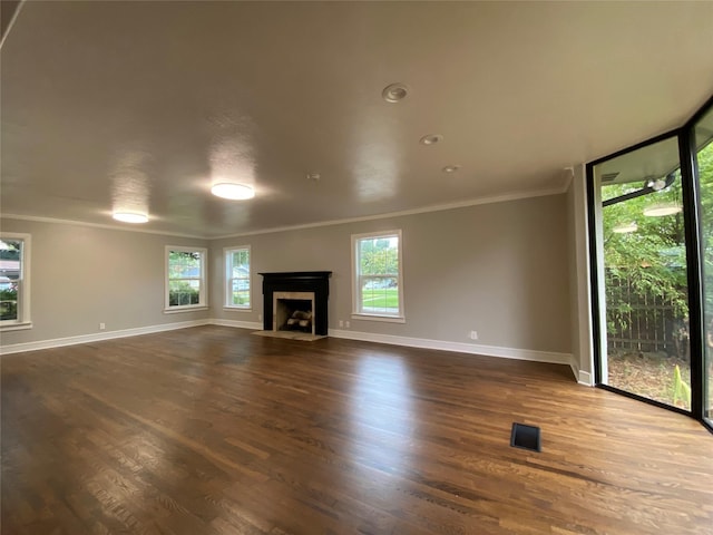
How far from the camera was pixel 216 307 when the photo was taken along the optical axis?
834cm

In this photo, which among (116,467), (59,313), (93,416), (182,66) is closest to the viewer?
(182,66)

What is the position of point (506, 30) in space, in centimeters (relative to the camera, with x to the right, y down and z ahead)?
(75, -118, 149)

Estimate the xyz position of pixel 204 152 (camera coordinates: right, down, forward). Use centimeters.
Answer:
(-144, -110, 284)

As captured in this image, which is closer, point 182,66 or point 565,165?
point 182,66

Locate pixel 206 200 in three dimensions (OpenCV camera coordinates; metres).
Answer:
(-2.28, -1.03, 4.55)

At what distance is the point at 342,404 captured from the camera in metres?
2.98

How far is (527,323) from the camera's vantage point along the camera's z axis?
4.45m

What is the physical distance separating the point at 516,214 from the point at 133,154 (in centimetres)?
490

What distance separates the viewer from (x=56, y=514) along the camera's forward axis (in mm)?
1601

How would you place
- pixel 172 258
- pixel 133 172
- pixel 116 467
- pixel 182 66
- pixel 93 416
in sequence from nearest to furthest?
1. pixel 182 66
2. pixel 116 467
3. pixel 93 416
4. pixel 133 172
5. pixel 172 258

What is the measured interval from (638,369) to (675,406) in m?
0.40

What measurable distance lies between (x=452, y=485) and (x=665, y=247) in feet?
9.58

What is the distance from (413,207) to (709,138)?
11.4 ft

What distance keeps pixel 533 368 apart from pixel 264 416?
3.47 m

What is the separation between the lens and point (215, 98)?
2.01m

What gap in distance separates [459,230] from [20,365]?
713cm

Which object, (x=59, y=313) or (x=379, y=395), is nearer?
(x=379, y=395)

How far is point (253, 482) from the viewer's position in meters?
1.85

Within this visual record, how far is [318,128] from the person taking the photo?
245cm

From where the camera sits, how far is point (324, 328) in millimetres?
6512

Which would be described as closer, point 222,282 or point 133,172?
point 133,172

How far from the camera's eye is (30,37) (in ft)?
4.81
